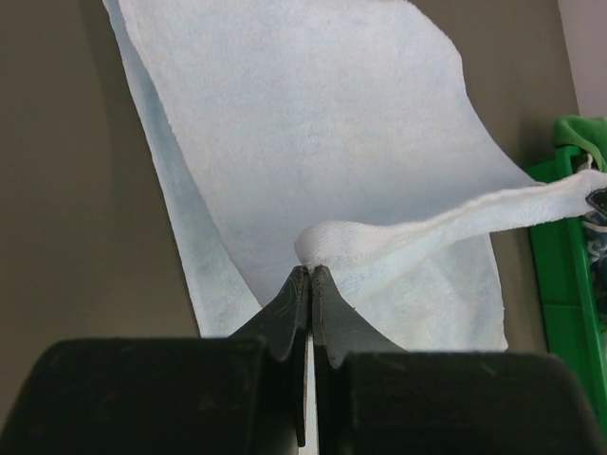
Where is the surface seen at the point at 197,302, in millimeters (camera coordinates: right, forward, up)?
(-71, 236, -48)

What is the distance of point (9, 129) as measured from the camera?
19.3 centimetres

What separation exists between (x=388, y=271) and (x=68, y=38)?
22.5cm

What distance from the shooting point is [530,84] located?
1.711ft

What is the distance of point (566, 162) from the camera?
1.373 ft

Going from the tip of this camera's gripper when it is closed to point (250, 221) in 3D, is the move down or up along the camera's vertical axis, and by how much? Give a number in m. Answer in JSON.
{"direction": "up", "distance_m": 0.024}

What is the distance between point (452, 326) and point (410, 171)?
0.542 feet

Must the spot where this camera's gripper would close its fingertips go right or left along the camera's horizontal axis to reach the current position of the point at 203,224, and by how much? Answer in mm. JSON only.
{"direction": "left", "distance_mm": 70}

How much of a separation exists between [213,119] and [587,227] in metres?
0.41

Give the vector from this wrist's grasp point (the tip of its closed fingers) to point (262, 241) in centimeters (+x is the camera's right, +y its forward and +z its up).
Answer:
(-3.2, 10.4, 1.0)

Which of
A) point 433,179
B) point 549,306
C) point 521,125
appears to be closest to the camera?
point 433,179

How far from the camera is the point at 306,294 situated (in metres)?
0.11

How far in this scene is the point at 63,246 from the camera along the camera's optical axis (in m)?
0.20

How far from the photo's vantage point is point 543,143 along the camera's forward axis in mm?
522

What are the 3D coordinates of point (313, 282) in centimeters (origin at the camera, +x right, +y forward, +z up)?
(0.2, 12.3, -1.8)

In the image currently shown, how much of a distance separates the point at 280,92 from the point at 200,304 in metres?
0.17

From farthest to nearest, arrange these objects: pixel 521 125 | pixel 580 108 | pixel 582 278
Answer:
pixel 580 108 → pixel 521 125 → pixel 582 278

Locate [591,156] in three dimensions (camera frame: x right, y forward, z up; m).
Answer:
(0.332, 0.429, 0.084)

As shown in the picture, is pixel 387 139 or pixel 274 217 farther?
pixel 387 139

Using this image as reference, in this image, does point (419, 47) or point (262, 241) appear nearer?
point (262, 241)

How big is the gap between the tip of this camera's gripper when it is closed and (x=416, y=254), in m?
0.08

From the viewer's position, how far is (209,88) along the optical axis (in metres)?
0.26

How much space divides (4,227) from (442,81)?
0.36 m

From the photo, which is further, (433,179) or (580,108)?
(580,108)

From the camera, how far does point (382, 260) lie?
0.607 feet

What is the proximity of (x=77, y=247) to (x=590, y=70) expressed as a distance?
0.80 m

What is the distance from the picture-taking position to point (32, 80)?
0.20 m
